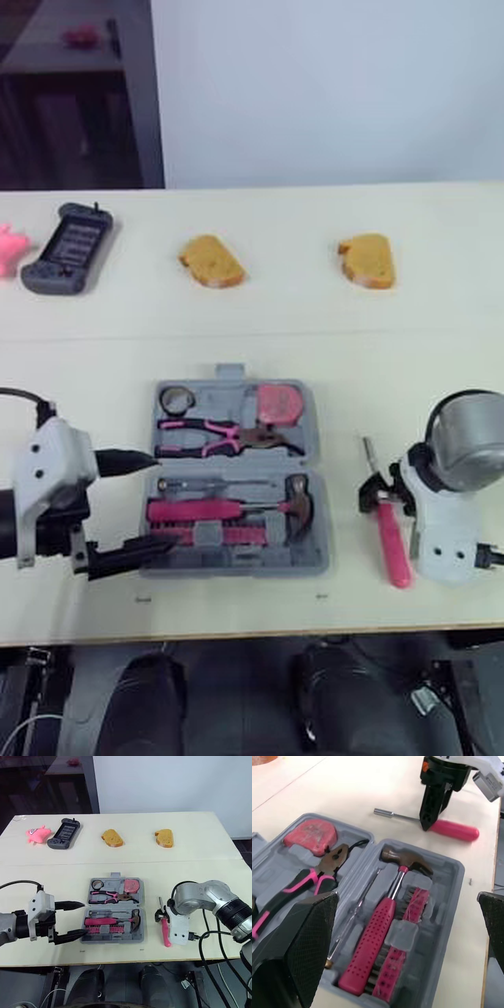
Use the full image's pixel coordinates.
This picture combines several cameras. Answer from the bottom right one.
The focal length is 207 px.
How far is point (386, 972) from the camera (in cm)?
18.4
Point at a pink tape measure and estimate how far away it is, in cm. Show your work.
Position in the image: (310, 833)
Edges: (293, 828), (335, 843)
Size in the image = sqrt((335 - 293)**2 + (843 - 828)**2) = 45 px
Physical size ~ 6.2 cm
Depth = focal length * physical size / size in the image = 207 * 6.2 / 45 = 28.5 cm
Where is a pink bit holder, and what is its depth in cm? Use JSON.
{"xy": [392, 967], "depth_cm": 18.8}
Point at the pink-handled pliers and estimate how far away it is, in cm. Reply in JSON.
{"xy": [304, 884], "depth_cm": 23.6}
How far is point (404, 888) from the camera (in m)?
0.249
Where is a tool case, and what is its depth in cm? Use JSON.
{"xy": [450, 887], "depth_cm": 25.8}
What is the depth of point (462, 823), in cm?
36.0
